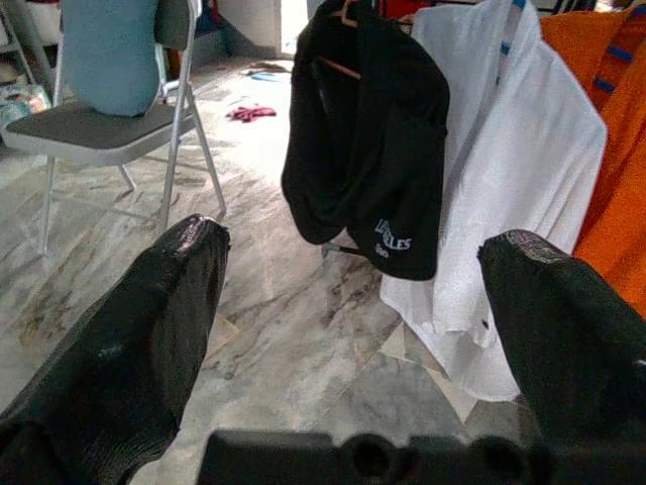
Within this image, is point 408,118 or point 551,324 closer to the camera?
point 551,324

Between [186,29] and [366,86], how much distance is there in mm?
719

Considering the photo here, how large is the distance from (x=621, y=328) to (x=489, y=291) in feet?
0.127

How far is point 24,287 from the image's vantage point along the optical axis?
1.129 meters

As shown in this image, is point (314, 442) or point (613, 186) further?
point (613, 186)

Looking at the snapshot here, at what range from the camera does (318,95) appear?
0.711 meters

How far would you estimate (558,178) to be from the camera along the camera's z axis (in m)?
0.552

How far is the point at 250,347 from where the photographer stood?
1014 millimetres

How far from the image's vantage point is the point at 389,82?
0.533 m

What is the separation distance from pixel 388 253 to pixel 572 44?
0.399 metres

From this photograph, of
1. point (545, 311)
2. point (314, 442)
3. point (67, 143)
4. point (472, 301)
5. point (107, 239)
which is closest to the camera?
point (314, 442)

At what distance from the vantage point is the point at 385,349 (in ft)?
3.401

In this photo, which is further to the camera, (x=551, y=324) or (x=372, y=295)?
(x=372, y=295)

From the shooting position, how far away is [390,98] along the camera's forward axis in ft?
1.768

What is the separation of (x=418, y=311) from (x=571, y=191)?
15.80 inches

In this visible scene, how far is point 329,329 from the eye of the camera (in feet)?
3.516

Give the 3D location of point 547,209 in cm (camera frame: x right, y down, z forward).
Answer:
(31.1, -3.8, 57.4)

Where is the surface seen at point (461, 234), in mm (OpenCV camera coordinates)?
(220, -4, 663)

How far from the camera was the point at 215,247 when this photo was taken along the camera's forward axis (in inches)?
3.69

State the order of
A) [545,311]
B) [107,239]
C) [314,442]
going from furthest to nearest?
[107,239] > [545,311] > [314,442]

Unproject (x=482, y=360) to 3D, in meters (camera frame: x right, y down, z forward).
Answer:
(0.294, 0.229, 0.766)

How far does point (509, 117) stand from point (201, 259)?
0.583m

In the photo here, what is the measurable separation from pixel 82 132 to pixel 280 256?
0.620 meters
